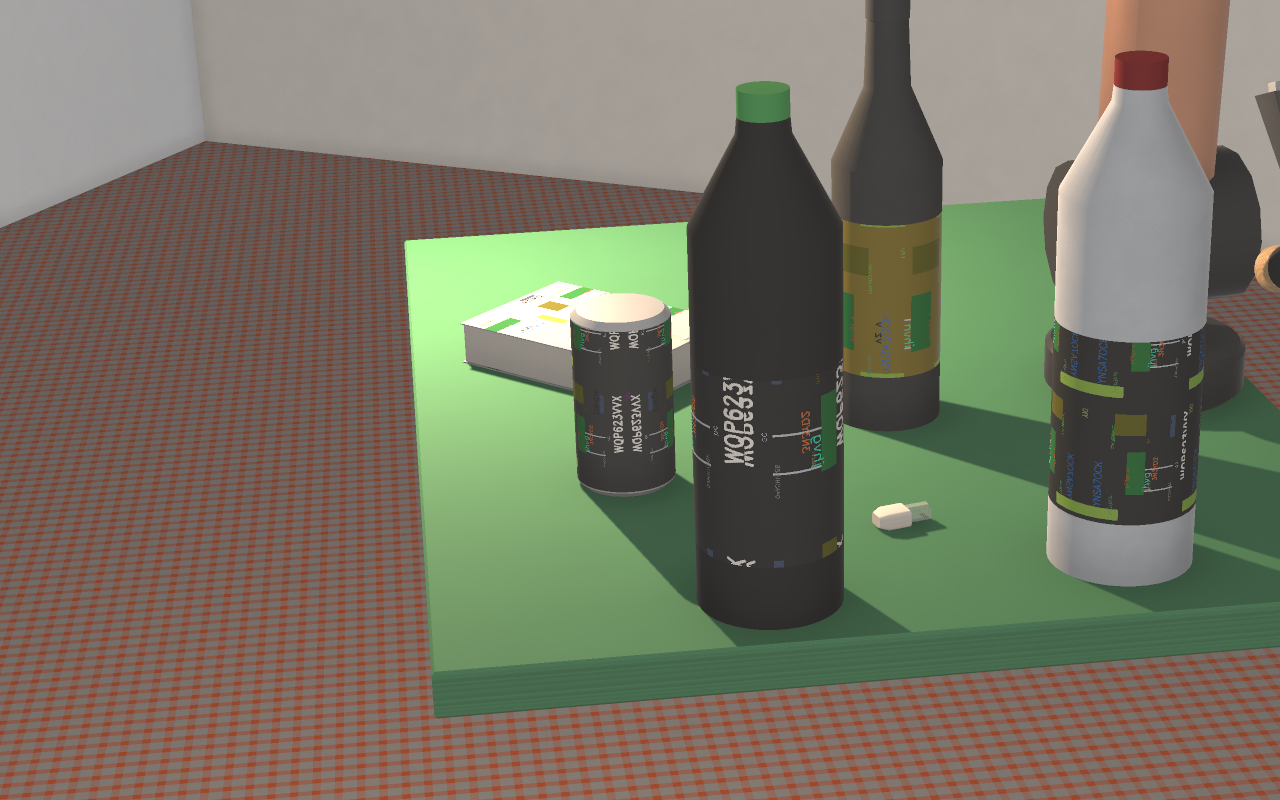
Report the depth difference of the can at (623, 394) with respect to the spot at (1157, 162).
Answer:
0.20m.
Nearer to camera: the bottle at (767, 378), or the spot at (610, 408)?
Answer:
The bottle at (767, 378).
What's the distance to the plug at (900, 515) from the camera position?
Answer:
1.47m.
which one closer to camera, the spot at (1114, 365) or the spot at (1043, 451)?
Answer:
The spot at (1114, 365).
